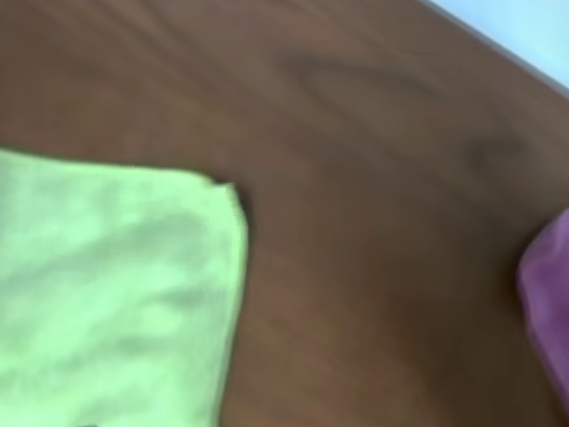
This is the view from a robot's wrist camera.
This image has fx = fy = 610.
Point (194, 226) is at a depth of 33.9 cm.
Point (519, 123) is at a depth of 43.1 cm.
Seen from the camera, point (517, 2) lies at a depth of 43.5 cm.
In this image, the depth of point (243, 405) is roughly 31.6 cm.
